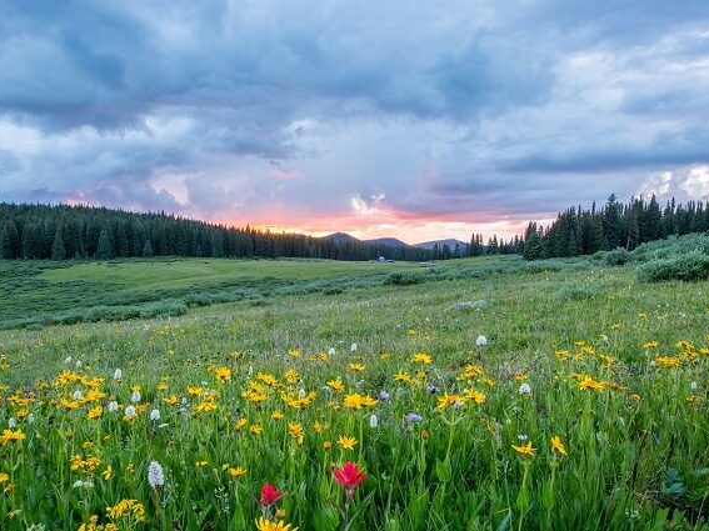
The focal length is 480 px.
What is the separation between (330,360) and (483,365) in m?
2.14

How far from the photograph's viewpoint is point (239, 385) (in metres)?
4.94

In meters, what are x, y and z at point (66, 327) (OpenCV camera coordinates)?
(-15.62, 3.42, 25.78)

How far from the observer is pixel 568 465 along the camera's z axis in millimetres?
2575

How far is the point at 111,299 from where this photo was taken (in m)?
56.0

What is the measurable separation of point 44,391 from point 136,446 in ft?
10.5

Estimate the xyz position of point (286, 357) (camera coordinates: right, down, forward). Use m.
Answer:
(-1.07, 1.47, 7.61)

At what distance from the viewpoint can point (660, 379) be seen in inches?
160

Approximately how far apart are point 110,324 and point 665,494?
86.8ft

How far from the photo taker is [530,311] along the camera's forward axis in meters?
11.3

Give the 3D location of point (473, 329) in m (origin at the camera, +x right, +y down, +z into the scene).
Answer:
(2.34, 1.27, 9.62)

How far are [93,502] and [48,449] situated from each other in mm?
1062

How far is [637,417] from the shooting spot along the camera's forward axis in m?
3.46

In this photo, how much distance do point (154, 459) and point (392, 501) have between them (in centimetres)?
134

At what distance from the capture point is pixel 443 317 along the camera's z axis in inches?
480

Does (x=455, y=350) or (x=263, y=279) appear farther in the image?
(x=263, y=279)

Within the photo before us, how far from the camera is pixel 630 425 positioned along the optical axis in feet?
10.1

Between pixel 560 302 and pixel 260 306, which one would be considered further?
pixel 260 306

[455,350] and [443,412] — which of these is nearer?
[443,412]

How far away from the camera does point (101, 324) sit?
85.1ft

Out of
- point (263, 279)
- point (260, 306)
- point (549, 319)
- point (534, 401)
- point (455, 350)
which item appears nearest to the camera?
point (534, 401)

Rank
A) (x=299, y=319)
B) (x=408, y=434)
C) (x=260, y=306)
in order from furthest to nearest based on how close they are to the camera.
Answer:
1. (x=260, y=306)
2. (x=299, y=319)
3. (x=408, y=434)

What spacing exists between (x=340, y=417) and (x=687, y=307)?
866 centimetres
